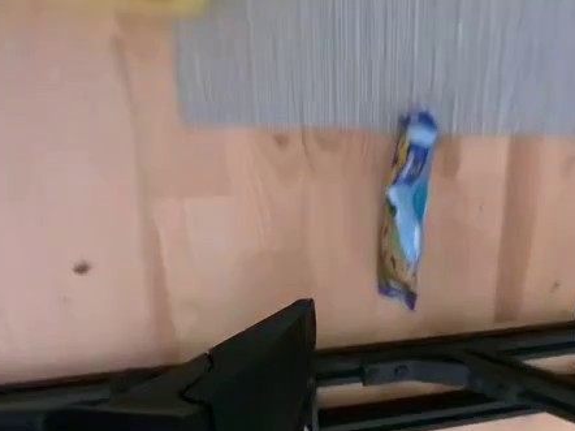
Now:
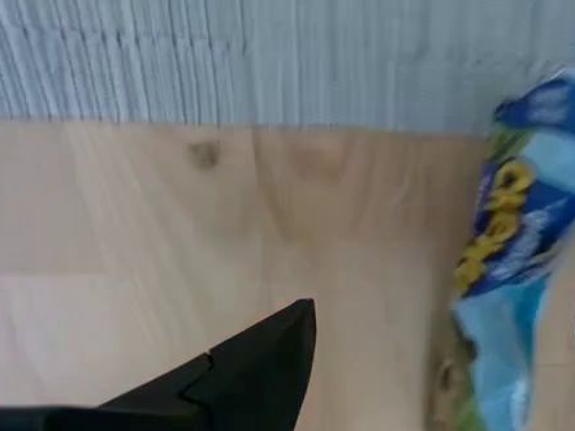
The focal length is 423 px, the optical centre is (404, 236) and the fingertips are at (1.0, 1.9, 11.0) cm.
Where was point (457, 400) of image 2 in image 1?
[391, 236]
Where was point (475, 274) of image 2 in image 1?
[394, 177]
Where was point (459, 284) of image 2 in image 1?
[388, 182]
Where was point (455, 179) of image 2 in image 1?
[384, 147]
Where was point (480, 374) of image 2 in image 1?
[399, 221]
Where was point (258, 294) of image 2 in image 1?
[299, 205]
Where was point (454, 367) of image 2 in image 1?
[388, 223]
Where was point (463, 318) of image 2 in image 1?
[391, 196]
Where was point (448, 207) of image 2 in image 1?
[381, 160]
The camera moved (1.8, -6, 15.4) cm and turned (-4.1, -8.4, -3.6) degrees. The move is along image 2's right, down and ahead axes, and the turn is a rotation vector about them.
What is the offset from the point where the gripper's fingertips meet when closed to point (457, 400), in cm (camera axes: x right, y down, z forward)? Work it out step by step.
Same point in image 1: (391, 236)
Lens distortion: small
With the camera's turn undone = (391, 236) rotated by (4.1, 8.4, 3.6) degrees = (454, 207)
Disparity in y = 207 − 400 = -193 px
Pixels from centre = 207 − 236 = -29 px
Depth = (focal length × move down − pixels from centre × move ahead) ÷ disparity = (423 × (-6) − (-29) × 15.4) ÷ (-193) = (-2538 − (-446.6)) ÷ (-193) = -2091.4 ÷ (-193) = 10.8 cm
Right of the camera = (x − centre x) × depth ÷ focal length = (457 − 404) × 10.8 ÷ 423 = 1.4 cm
Down from the camera = (y − centre y) × depth ÷ focal length = (400 − 236) × 10.8 ÷ 423 = 4.2 cm
From the fingertips = (right, down, depth) − fingertips = (1.4, 4.2, 10.8) − (1.0, 1.9, 11.0) = (0.4, 2.3, -0.2) cm
Would closing now pinch that exact spot? no
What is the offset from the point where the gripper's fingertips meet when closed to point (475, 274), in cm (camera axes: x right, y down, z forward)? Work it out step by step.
Same point in image 1: (394, 177)
Lens distortion: small
With the camera's turn undone = (394, 177) rotated by (4.1, 8.4, 3.6) degrees = (461, 147)
Disparity in y = 147 − 274 = -127 px
Pixels from centre = 147 − 236 = -89 px
Depth = (focal length × move down − pixels from centre × move ahead) ÷ disparity = (423 × (-6) − (-89) × 15.4) ÷ (-127) = (-2538 − (-1370.6)) ÷ (-127) = -1167.4 ÷ (-127) = 9.2 cm
Right of the camera = (x − centre x) × depth ÷ focal length = (475 − 404) × 9.2 ÷ 423 = 1.5 cm
Down from the camera = (y − centre y) × depth ÷ focal length = (274 − 236) × 9.2 ÷ 423 = 0.8 cm
From the fingertips = (right, down, depth) − fingertips = (1.5, 0.8, 9.2) − (1.0, 1.9, 11.0) = (0.5, -1.1, -1.8) cm
Would closing now pinch that exact spot? maybe
